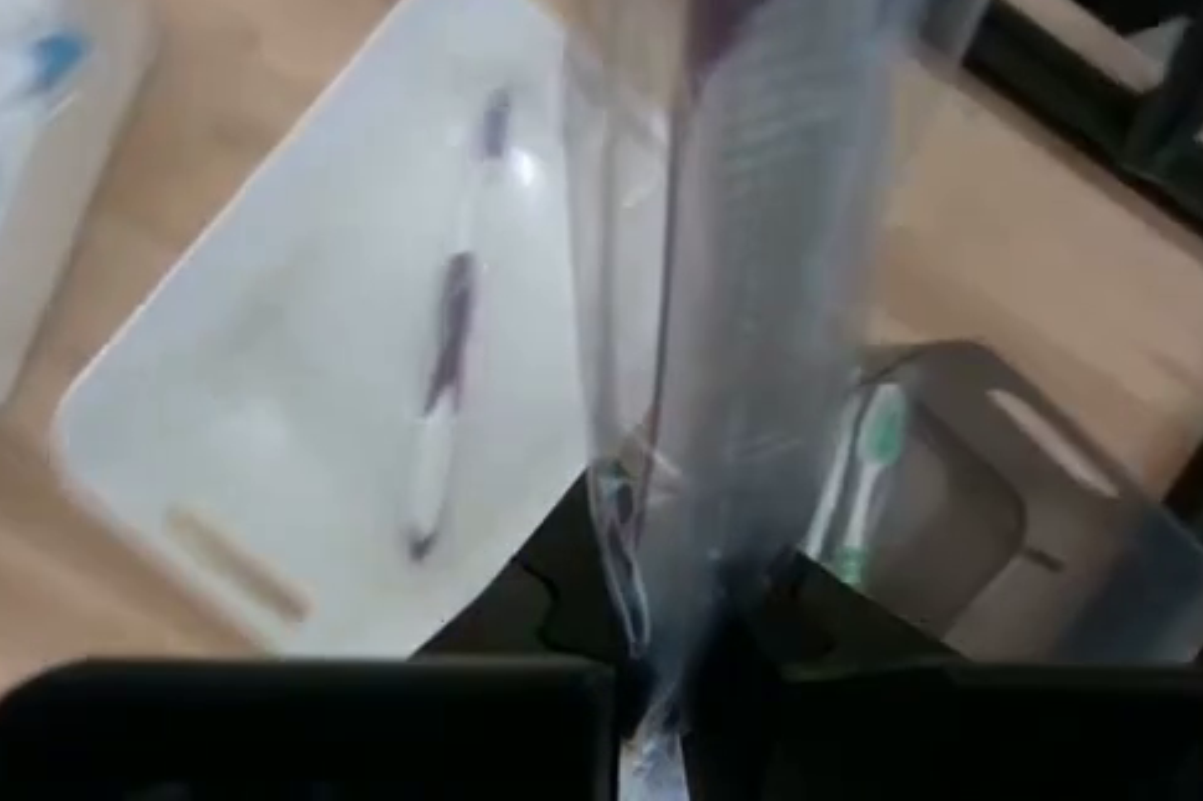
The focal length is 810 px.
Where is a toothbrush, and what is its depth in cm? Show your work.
Position in the image: (440, 417)
Endpoints: (415, 559), (495, 92)
Apparent span = √((495 − 415)² + (559 − 92)²) = 474 px
Physical span ≈ 18.2 cm
Distance from the camera = focal length × physical span ÷ apparent span = 810 × 18.2 ÷ 474 = 31.1 cm
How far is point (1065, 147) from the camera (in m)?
0.32
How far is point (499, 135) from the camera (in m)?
0.30
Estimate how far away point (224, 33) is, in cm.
30.1
